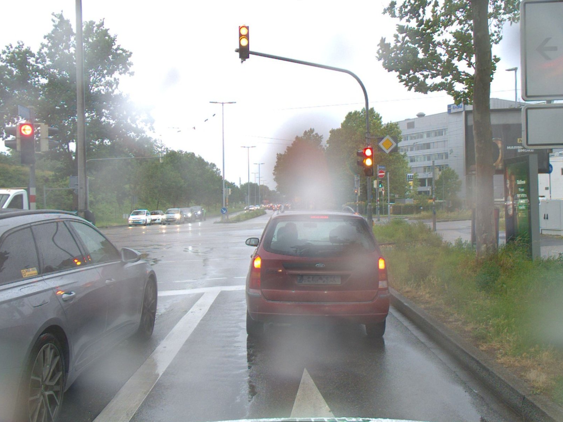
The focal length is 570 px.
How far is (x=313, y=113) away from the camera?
1656 cm

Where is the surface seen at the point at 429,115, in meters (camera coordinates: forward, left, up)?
(7.14, -1.88, 1.15)

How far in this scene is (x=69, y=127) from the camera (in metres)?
59.0

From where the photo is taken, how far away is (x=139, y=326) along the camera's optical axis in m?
5.98

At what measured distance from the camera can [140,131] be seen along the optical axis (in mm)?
65656

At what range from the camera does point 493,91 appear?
694cm

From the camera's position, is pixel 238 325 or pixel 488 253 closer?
pixel 238 325

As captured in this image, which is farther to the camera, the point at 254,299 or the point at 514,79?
the point at 514,79

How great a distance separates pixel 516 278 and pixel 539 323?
132 inches

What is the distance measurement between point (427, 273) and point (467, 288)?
1097 mm

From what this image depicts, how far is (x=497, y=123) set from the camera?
694 cm

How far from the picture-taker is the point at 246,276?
6087 millimetres

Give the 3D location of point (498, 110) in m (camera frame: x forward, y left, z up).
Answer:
(6.95, -2.68, 1.18)

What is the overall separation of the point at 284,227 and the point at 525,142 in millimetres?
3151

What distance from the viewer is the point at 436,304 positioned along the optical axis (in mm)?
8031

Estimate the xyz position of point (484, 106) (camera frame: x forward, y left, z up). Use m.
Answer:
(6.92, -2.50, 1.23)

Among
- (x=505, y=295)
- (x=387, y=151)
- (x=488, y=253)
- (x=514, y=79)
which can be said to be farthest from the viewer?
(x=387, y=151)

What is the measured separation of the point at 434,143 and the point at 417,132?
9.9 inches

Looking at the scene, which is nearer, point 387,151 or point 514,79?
point 514,79

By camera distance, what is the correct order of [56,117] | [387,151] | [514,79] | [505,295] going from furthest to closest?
[56,117], [387,151], [505,295], [514,79]

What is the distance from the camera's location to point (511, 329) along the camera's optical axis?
273 inches

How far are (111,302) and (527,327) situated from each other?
14.5ft

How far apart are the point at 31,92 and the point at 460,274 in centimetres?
6051
